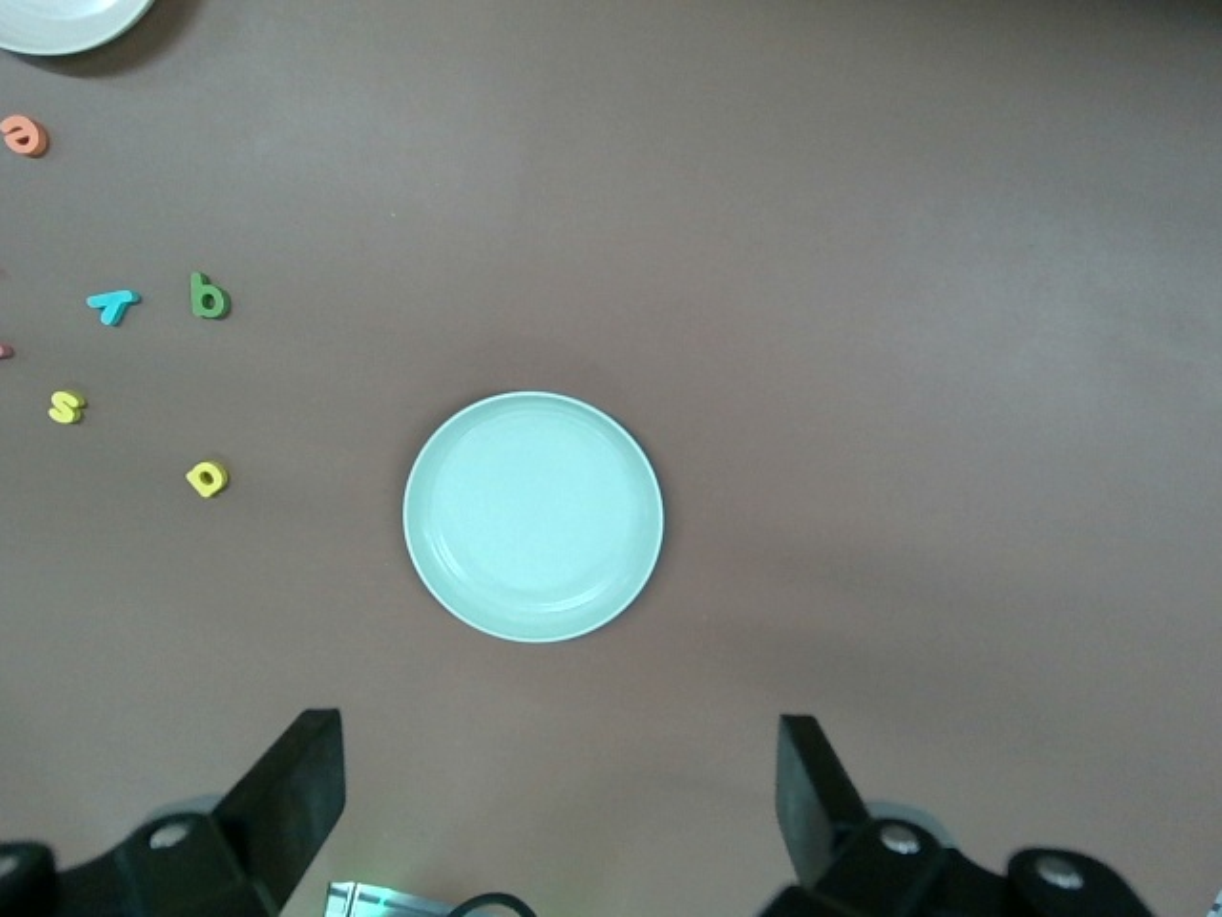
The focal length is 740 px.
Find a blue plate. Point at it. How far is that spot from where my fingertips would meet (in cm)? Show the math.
Where the fingertips would meet: pixel (567, 730), depth ~ 16.4 cm
Blue plate: pixel (531, 501), depth ~ 58.1 cm
Forward = object depth - fingertip depth = 58.1 - 16.4 = 41.7 cm
Right of the fingertips ~ -5.5 cm
Down from the fingertips ~ -2.9 cm
Distance = sqrt(forward**2 + right**2 + down**2) = sqrt(41.7**2 + (-5.5)**2 + (-2.9)**2) = 42.2 cm
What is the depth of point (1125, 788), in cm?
62.8
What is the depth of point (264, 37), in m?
0.519
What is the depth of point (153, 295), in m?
0.557
